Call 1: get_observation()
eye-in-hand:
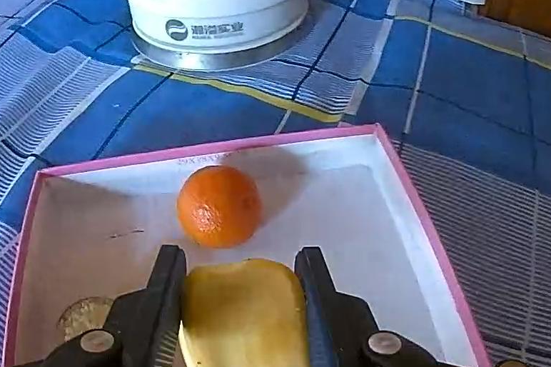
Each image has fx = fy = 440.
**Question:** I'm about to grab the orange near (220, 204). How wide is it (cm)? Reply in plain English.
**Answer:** Looks like 3.9 cm.

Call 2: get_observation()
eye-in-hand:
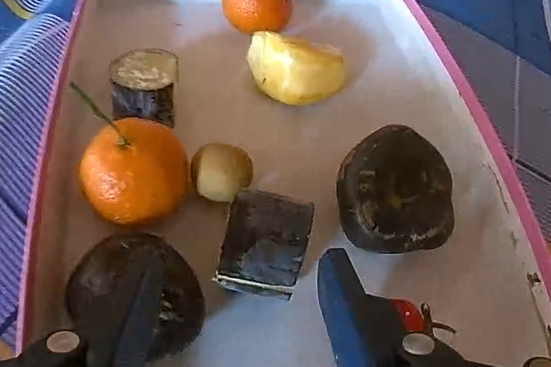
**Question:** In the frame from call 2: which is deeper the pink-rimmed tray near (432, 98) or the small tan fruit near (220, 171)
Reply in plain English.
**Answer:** That's the pink-rimmed tray.

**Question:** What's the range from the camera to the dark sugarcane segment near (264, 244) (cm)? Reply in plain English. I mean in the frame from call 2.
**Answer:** Around 12.9 cm.

